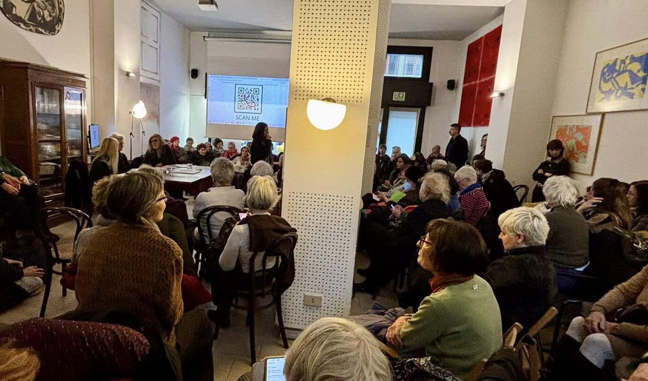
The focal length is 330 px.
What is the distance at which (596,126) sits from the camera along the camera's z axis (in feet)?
14.6

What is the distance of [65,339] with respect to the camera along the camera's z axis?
0.80 m

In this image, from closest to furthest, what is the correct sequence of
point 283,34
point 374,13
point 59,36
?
point 374,13, point 59,36, point 283,34

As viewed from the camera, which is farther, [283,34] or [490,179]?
[283,34]

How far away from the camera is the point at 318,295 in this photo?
2477mm

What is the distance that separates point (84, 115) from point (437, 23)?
22.5 ft

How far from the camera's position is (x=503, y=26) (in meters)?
5.76

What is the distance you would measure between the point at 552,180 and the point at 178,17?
772 cm

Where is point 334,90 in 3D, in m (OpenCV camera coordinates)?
(0.05, -0.67, 2.12)

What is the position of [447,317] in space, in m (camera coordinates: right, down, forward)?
(0.45, 0.47, 1.38)

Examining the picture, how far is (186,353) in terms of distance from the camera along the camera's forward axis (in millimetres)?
1409

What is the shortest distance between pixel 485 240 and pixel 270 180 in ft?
7.62

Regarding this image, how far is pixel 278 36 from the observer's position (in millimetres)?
7972

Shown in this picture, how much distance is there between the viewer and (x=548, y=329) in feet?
9.45

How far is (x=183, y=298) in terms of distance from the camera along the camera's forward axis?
172 cm

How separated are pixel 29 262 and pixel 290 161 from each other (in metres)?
2.28

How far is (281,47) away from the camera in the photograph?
7.67 meters

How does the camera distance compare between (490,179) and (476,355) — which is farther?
(490,179)

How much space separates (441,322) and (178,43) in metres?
8.44

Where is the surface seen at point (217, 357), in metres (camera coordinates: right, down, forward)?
(-0.72, 1.07, 2.19)

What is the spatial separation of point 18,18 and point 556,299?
5990mm

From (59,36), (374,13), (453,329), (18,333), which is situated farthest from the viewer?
(59,36)
